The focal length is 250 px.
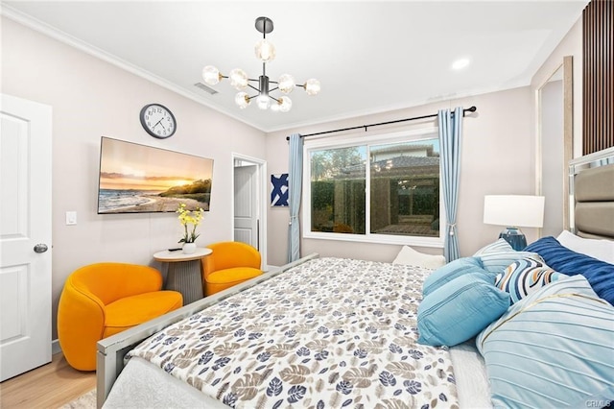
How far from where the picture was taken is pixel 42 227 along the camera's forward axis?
203cm

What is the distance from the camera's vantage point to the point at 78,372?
1.95 metres

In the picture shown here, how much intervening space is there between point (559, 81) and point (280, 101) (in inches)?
100

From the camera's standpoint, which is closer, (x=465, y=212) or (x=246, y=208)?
(x=465, y=212)

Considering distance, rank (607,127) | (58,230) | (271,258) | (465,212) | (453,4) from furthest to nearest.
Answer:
(271,258)
(465,212)
(58,230)
(453,4)
(607,127)

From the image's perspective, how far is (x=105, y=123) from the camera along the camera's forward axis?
2.51 m

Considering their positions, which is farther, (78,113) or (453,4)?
(78,113)

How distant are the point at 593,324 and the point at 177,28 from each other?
3023 millimetres

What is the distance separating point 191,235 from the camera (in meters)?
3.03

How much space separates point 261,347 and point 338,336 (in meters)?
0.37

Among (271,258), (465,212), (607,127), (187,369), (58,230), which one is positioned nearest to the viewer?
(187,369)

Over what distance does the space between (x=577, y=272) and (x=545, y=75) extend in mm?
2429

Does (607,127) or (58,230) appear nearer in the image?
(607,127)

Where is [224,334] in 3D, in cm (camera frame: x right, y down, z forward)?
(-41, 65, 123)

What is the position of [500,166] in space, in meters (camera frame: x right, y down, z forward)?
(2.42, -0.47, 3.07)

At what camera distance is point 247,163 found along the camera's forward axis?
488cm

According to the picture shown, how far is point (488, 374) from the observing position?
860mm

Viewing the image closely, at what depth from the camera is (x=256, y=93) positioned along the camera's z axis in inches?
125

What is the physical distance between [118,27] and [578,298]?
3.37 metres

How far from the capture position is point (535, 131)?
2760mm

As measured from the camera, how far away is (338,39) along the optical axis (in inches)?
87.7

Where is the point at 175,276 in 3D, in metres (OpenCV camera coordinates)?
(-1.47, 0.80, 2.73)

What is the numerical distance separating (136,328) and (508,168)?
3.97 m
